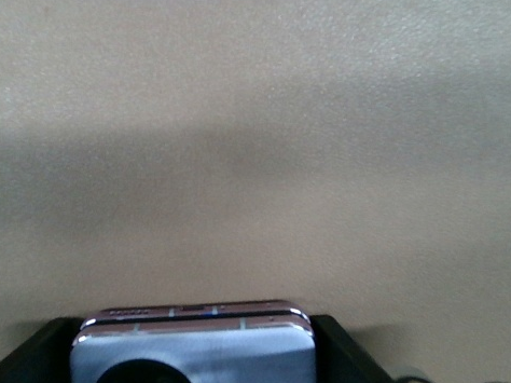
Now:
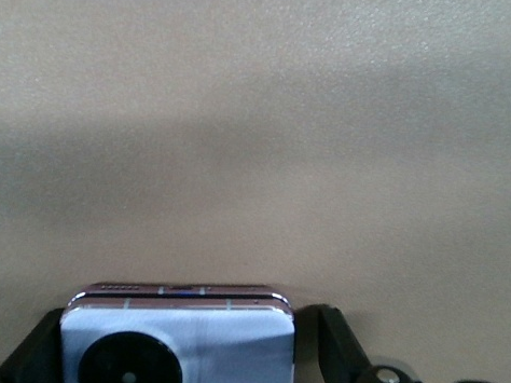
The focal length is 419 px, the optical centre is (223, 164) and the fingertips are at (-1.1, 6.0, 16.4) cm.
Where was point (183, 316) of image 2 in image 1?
[195, 339]
